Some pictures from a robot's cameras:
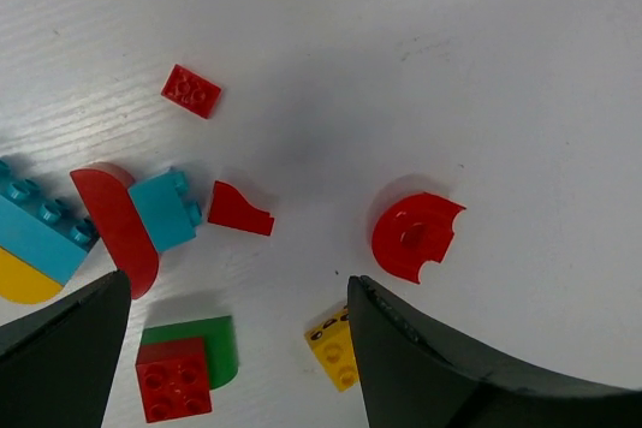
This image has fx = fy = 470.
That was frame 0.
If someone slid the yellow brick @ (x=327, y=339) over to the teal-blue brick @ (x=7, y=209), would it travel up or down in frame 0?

Up.

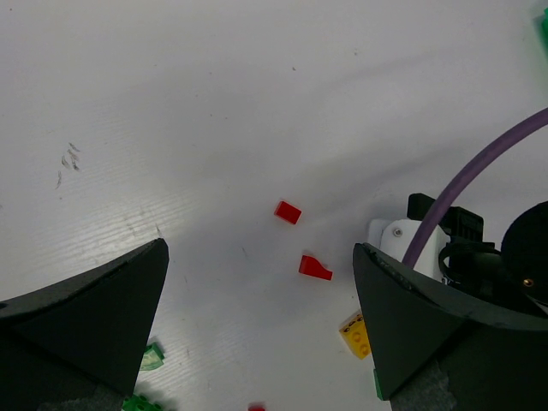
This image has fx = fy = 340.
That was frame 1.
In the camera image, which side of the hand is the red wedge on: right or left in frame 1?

Right.

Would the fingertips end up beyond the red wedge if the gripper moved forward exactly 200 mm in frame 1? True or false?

True.

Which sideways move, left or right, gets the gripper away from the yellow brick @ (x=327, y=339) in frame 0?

Left.

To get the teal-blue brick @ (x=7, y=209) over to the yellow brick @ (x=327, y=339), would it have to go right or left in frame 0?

Right.

